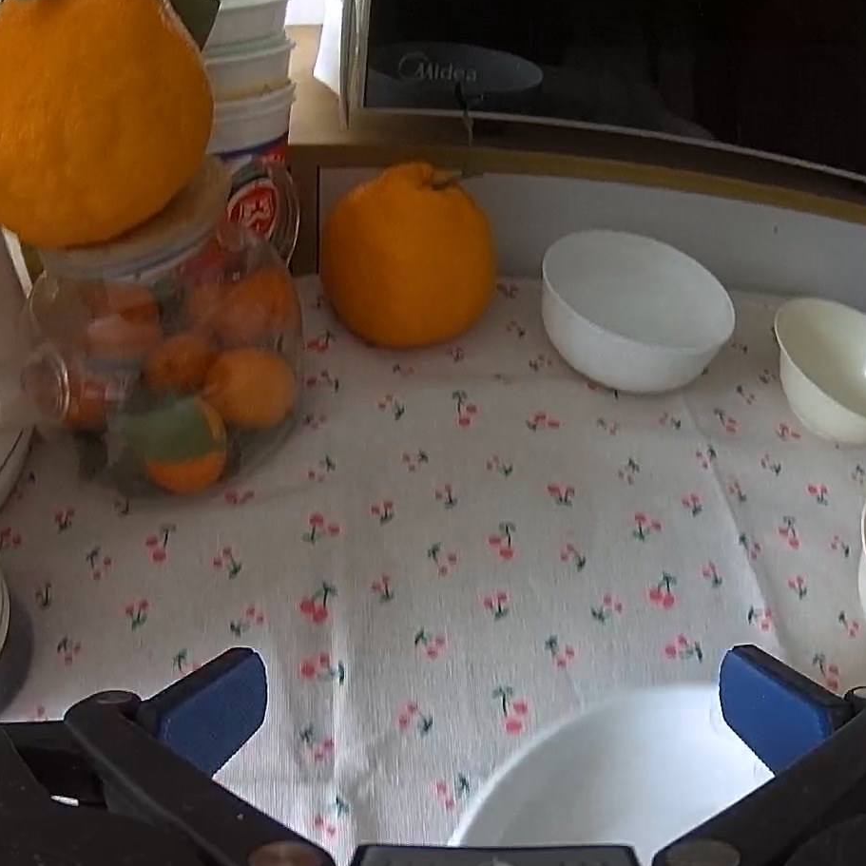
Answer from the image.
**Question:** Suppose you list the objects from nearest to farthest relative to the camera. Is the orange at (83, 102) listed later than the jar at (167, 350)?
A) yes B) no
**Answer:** B

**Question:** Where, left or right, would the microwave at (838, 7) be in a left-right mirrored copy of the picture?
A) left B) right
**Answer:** A

